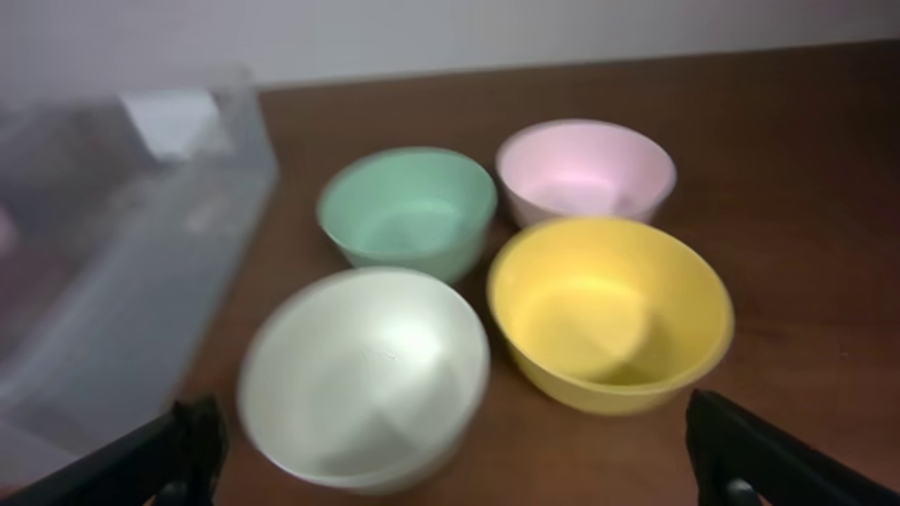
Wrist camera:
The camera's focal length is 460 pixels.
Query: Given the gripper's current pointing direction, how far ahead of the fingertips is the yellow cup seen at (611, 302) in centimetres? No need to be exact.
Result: 18 centimetres
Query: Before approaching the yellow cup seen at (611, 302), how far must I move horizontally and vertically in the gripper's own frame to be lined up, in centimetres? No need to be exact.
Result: 10 centimetres to the right and 8 centimetres down
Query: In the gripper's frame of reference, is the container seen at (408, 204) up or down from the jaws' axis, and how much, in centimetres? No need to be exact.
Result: 5 centimetres down
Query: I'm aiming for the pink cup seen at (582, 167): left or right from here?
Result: right
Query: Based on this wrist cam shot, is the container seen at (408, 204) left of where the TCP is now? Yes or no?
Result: yes
